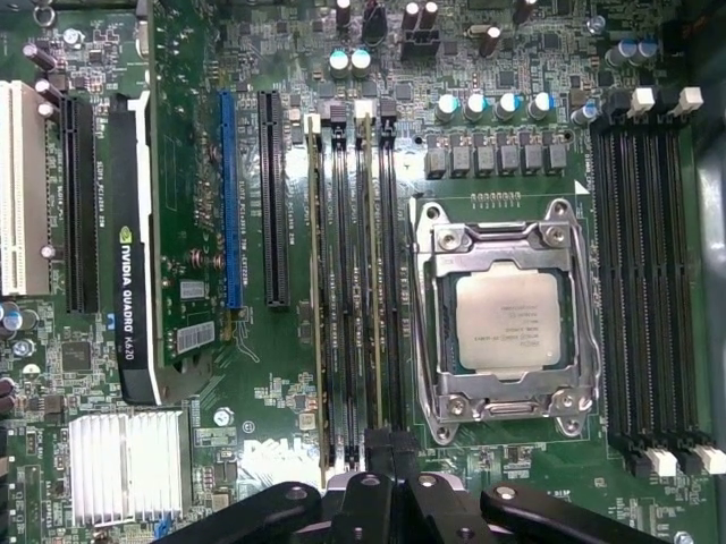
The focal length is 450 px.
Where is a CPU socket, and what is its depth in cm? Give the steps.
Pixel: (507, 321)
Edge pixels: (414, 322), (591, 313)
Apparent span = √((591 - 414)² + (322 - 313)²) = 177 px
Physical span ≈ 7.6 cm
Distance from the camera = focal length · physical span / apparent span = 450 · 7.6 / 177 = 19.3 cm
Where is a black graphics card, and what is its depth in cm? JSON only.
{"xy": [131, 227], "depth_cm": 12.3}
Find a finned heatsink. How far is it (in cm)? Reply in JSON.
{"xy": [125, 459], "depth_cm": 17.9}
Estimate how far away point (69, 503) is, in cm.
18.7
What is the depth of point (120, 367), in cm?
12.2
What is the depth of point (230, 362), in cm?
19.1
